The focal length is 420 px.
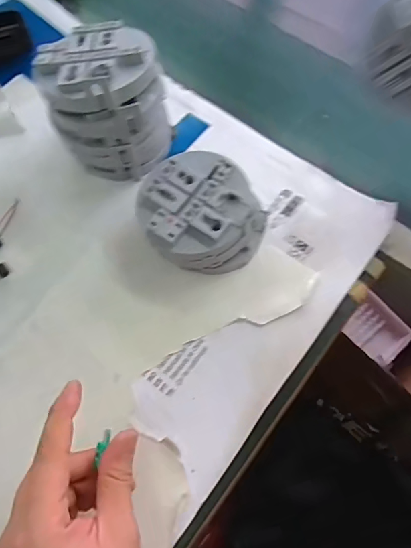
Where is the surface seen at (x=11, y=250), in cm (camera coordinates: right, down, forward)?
(-18.6, -2.2, 40.8)

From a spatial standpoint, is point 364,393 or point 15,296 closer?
point 15,296

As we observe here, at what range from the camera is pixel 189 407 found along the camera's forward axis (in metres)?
0.360

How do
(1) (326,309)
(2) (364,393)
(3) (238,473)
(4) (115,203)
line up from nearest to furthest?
1. (3) (238,473)
2. (1) (326,309)
3. (4) (115,203)
4. (2) (364,393)

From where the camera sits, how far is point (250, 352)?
0.377 meters

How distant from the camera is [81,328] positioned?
37.9cm

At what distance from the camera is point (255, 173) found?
455 mm

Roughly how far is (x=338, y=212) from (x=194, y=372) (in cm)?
21.1

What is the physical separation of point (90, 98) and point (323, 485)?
0.548 m

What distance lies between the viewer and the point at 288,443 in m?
0.596

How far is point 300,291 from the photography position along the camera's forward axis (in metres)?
0.393

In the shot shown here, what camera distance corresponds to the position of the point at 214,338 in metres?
0.382

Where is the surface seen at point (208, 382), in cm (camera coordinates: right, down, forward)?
(0.3, 9.4, 36.9)

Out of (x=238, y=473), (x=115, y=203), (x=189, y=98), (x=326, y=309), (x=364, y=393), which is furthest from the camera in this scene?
(x=364, y=393)

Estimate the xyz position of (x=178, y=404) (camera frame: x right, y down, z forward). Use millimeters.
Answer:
(-23, 111, 360)

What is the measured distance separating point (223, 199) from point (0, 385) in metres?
0.245

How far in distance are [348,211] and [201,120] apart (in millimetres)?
191

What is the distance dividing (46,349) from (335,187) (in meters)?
0.317

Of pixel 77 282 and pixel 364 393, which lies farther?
pixel 364 393

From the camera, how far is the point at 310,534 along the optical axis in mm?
549

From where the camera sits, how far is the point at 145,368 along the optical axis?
1.219ft

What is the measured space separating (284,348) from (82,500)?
19.7cm
